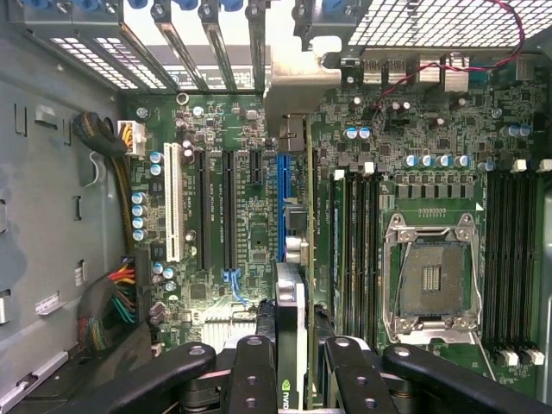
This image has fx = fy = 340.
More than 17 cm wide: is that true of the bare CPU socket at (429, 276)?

No

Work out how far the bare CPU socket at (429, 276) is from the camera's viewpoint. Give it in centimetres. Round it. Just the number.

27

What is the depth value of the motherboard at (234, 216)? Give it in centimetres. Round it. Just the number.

25

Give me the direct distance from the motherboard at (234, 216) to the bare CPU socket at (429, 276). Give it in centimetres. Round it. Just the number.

16

